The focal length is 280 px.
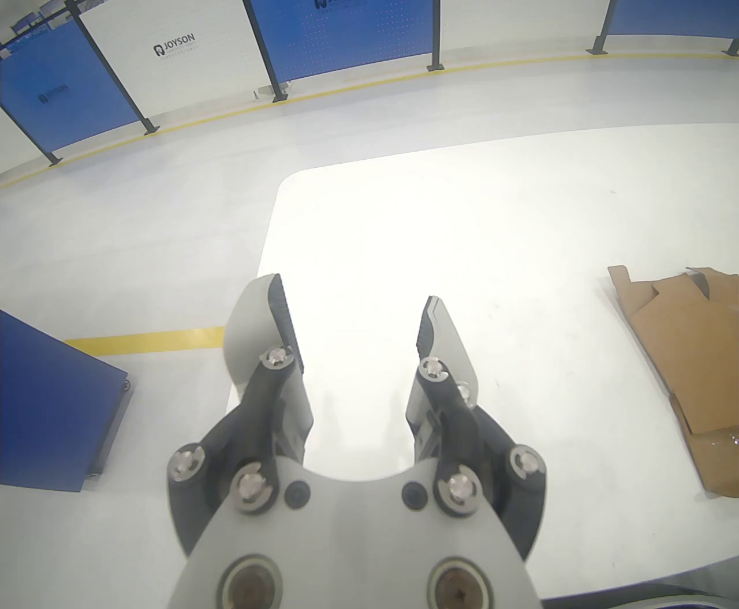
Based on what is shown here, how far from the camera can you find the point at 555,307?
295 mm

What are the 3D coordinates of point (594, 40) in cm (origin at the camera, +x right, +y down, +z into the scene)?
(204.8, -229.7, 209.6)

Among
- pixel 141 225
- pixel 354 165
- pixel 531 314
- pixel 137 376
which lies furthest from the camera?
pixel 141 225

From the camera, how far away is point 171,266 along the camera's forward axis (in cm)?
153.0

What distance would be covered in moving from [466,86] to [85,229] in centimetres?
315.1

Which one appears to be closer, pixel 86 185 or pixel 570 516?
pixel 570 516

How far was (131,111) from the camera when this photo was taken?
8.738ft

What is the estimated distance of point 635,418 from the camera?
0.734ft

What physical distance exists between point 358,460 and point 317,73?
3.254m

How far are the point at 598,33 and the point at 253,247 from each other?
3378 millimetres

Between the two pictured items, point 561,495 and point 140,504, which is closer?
point 561,495

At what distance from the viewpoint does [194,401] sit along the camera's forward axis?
1094 mm

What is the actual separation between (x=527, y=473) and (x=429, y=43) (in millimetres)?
3213

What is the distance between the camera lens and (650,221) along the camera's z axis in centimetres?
34.0

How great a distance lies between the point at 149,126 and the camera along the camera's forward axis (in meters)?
2.779

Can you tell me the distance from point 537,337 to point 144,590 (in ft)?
4.299

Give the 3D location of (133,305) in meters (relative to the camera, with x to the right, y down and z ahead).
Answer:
(-1.202, 0.005, 1.423)

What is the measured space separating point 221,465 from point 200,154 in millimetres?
2869

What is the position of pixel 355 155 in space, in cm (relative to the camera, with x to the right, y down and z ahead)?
(-2.4, -98.3, 180.5)

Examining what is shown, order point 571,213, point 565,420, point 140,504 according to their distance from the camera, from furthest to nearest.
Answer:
1. point 140,504
2. point 571,213
3. point 565,420

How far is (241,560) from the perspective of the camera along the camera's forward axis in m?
0.048

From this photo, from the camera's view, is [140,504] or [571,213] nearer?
[571,213]

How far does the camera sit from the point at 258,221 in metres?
1.607
